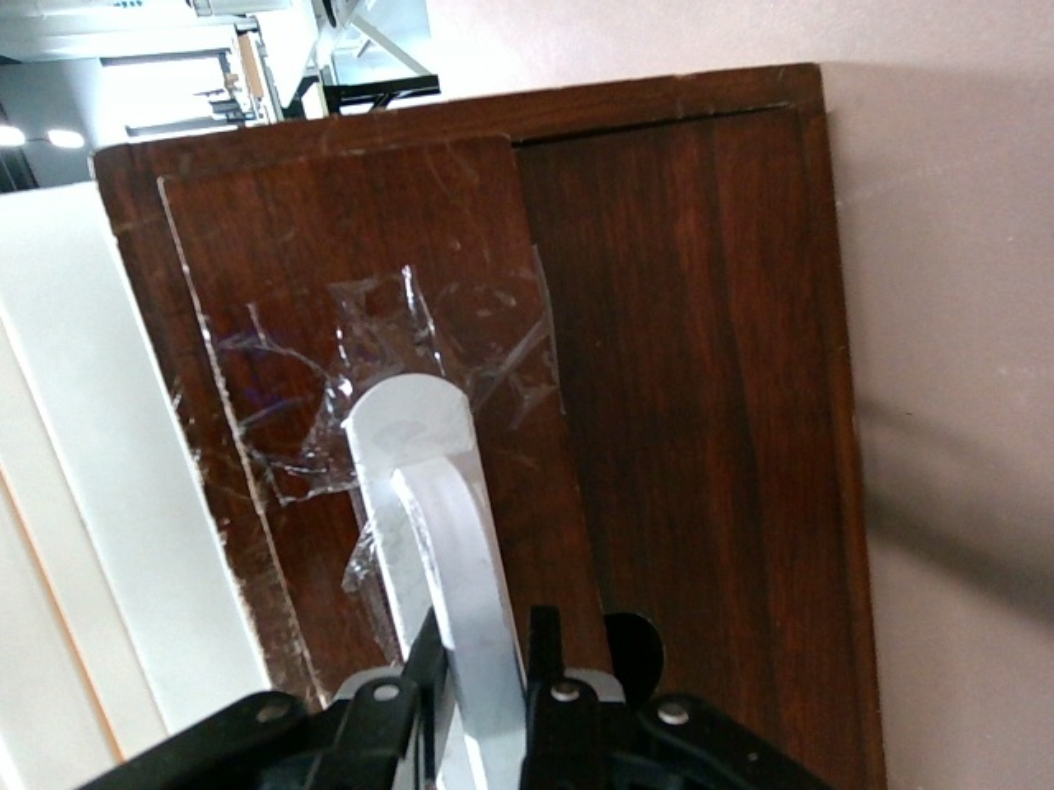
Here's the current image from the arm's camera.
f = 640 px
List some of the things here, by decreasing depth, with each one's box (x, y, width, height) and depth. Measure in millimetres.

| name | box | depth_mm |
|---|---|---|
| dark brown wooden cabinet | [96, 66, 788, 722] | 187 |
| clear plastic tape | [209, 253, 349, 407] | 150 |

